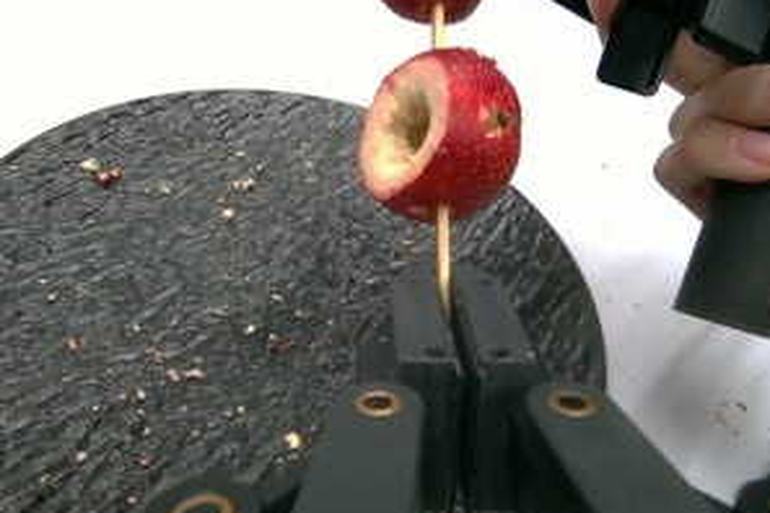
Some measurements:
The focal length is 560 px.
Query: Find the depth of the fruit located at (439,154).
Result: Close to 8.7 cm.
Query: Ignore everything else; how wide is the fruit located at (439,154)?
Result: It measures about 2.7 cm.
